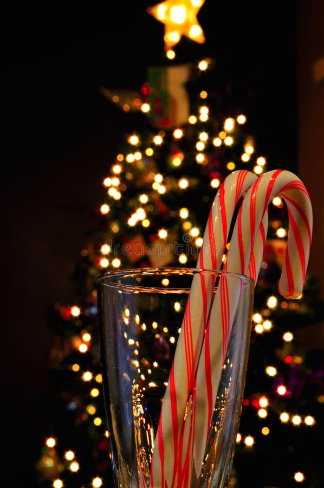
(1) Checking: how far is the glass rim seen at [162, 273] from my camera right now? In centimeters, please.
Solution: 32.1 centimeters
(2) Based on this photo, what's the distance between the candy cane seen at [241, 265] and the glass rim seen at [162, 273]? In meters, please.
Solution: 0.042 meters
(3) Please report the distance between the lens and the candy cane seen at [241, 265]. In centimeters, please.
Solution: 34.1 centimeters
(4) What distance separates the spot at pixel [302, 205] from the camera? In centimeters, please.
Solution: 38.3 centimeters
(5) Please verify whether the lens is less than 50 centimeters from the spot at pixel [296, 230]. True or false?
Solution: true
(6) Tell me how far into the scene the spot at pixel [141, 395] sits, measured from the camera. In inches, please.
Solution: 12.0 inches
